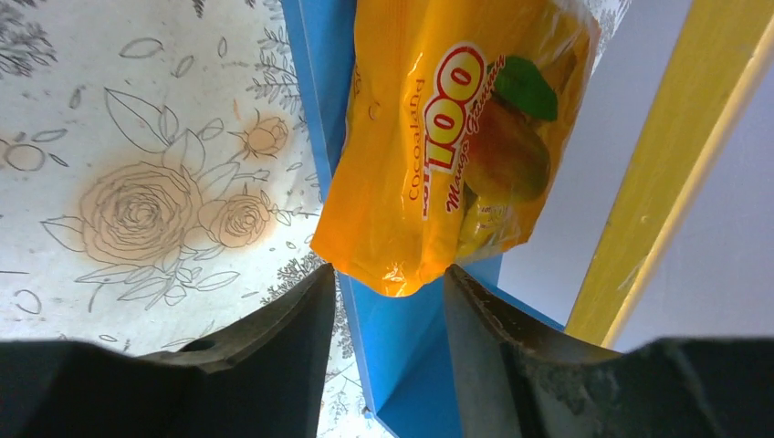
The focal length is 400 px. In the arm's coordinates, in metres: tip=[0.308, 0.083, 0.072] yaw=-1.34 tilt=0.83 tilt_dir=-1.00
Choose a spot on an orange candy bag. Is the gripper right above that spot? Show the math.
Orange candy bag: pixel (471, 75)
Where the gripper would land: (378, 265)
Gap right in the image: about 0.050 m
Gap up in the image: about 0.060 m
Image right, in the arm's axes = (cos(yaw), sin(yaw)) = (cos(-1.34), sin(-1.34)) = (0.229, -0.973)
Image up, in the arm's axes = (-sin(yaw), cos(yaw)) = (0.973, 0.229)
Move = gap right * image right + gap up * image up = 0.050 * (0.229, -0.973) + 0.060 * (0.973, 0.229) = (0.070, -0.035) m
Goal = tip + move = (0.308, 0.083) + (0.070, -0.035) = (0.378, 0.048) m
Length of the move = sqrt(0.070^2 + (-0.035)^2) = 0.078 m
Lined up (within 0.02 m)? 0.078 >= 0.02, so no
